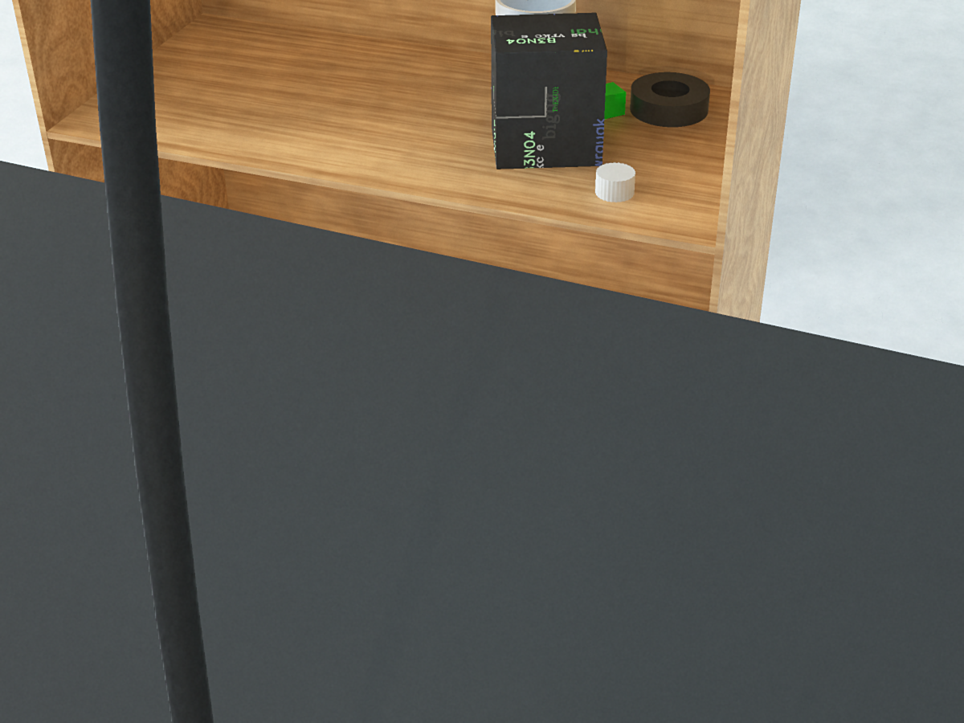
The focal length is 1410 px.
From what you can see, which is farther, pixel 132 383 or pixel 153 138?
pixel 132 383

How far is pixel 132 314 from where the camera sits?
238 mm

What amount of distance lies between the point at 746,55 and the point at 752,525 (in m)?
0.46

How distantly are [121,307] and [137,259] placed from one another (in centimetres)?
1.1

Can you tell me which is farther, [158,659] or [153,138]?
[158,659]

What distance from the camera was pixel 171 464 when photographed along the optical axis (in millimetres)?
258

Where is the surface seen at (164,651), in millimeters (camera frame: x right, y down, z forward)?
(-64, 59, 286)

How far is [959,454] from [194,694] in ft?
1.33

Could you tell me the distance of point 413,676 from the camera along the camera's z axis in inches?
19.84

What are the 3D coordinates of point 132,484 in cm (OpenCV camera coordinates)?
(-14.6, 5.1, 59.0)

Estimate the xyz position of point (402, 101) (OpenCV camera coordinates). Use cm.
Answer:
(-6.8, -22.2, 121.0)

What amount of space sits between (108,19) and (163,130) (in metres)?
0.99

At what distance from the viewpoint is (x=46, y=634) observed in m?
0.52

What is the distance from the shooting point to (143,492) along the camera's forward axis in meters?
0.26

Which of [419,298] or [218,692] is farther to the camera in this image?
[419,298]

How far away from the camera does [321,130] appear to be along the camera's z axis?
1.17m

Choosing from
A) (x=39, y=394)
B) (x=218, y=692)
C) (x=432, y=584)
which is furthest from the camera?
(x=39, y=394)

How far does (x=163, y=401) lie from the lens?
0.819 feet

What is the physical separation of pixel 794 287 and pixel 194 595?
6.342 ft

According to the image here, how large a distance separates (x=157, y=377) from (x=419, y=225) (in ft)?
3.90

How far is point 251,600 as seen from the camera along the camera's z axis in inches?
21.06

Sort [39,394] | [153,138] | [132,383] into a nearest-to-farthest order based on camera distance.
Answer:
[153,138] → [132,383] → [39,394]

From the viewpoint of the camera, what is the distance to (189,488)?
0.59 meters
